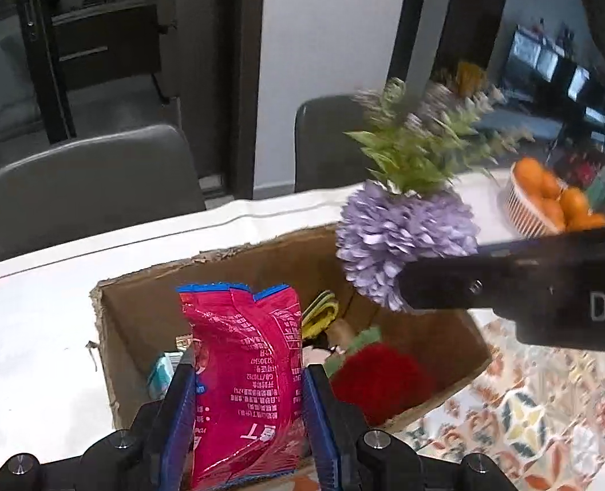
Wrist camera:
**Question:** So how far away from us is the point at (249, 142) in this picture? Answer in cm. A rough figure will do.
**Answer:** Estimated at 139 cm.

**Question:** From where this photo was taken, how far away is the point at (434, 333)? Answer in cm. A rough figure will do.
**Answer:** Its depth is about 26 cm.

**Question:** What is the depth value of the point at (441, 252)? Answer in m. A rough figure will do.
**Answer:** Estimated at 0.12 m.

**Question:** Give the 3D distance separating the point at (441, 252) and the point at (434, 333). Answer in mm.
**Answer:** About 161 mm, straight-line.

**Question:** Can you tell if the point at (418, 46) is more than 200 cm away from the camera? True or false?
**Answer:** true

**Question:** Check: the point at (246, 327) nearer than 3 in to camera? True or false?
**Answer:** false

